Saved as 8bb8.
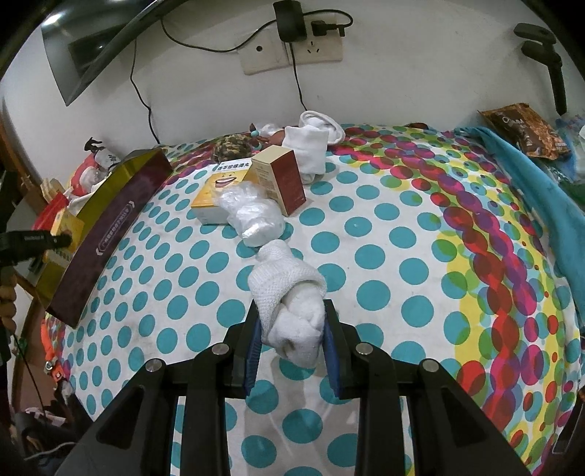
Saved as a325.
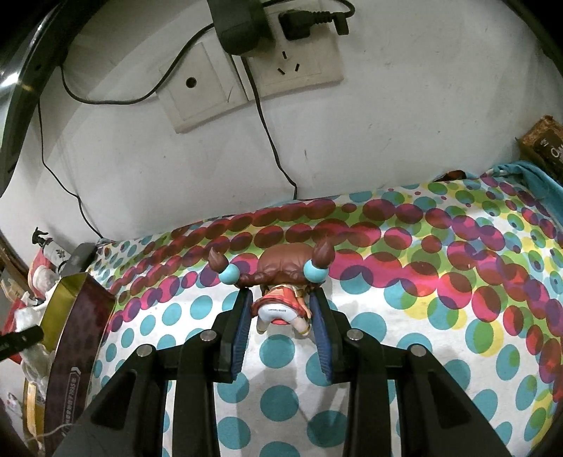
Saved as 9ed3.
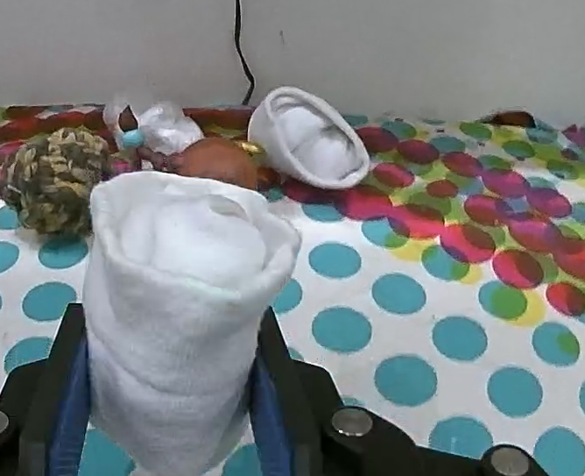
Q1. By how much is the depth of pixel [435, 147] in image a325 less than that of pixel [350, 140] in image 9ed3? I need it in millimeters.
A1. 106

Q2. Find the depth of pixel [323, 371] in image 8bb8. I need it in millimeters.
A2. 126

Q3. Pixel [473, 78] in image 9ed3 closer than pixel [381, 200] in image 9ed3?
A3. No

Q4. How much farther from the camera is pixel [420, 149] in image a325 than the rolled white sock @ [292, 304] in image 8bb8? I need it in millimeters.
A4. 70

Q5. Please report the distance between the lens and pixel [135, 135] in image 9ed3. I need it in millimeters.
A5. 243

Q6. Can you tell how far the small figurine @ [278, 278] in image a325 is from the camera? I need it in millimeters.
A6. 104

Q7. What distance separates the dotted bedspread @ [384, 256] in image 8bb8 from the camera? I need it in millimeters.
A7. 168

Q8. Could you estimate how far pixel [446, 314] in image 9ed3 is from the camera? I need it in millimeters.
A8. 224

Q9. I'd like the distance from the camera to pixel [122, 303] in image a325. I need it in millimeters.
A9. 208

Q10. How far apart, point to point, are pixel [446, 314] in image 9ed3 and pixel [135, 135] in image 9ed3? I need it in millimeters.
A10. 163

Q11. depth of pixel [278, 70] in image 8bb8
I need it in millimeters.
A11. 285

